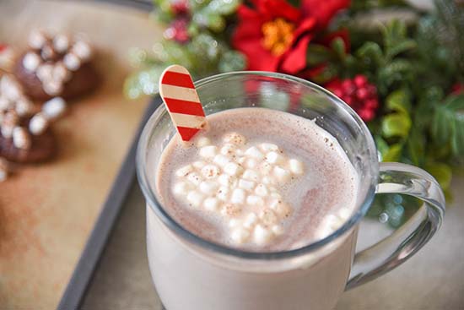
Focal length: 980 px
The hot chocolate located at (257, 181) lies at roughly 36.8cm from the camera.
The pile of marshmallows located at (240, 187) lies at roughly 36.4cm from the camera.
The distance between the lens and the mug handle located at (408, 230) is 40.3cm.
